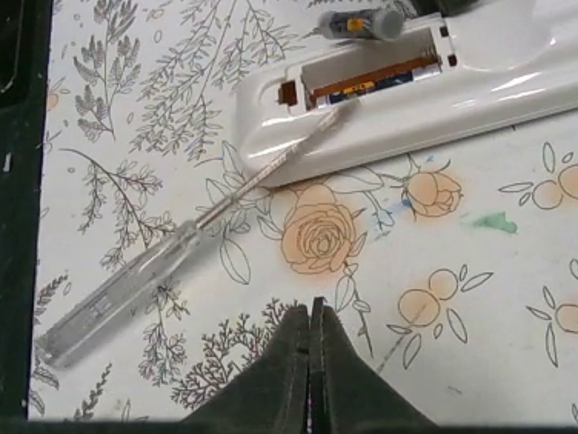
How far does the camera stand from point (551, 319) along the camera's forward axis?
0.524 ft

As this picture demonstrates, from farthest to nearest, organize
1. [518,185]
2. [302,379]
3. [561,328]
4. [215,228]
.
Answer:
[215,228], [518,185], [561,328], [302,379]

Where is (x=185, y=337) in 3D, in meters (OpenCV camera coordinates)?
(-0.034, 0.040, 0.201)

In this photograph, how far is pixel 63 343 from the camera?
0.717 feet

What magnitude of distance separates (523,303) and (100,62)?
0.225 meters

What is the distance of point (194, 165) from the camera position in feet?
0.782

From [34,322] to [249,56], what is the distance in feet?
0.446

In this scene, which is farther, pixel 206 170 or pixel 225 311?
pixel 206 170

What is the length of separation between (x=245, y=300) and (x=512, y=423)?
90 millimetres

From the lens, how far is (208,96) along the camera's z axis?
25.5 cm

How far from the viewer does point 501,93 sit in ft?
0.596

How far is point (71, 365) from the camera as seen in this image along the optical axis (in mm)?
213

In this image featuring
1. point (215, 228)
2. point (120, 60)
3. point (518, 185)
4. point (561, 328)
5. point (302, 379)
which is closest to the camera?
point (302, 379)

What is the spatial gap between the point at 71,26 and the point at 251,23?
11.0cm

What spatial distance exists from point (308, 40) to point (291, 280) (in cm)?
10.7

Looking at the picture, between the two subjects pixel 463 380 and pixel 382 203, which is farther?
pixel 382 203

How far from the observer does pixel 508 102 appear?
0.182 m

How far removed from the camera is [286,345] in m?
0.113

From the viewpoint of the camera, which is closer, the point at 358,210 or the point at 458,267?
the point at 458,267

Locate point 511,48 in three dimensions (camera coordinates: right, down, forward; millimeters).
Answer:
(68, -51, 183)

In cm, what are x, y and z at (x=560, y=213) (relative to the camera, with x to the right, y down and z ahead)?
(8.0, -0.1, 17.3)

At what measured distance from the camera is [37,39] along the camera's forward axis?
1.091 feet

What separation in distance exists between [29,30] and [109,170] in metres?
0.133
